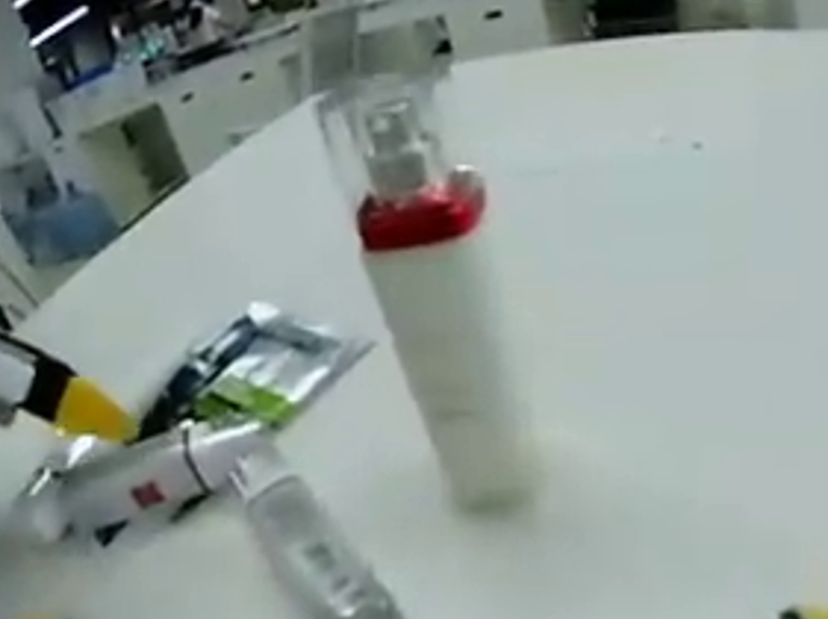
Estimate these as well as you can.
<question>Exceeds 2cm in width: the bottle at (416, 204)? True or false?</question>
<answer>true</answer>
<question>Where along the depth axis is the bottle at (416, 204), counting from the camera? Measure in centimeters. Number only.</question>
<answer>17.8</answer>
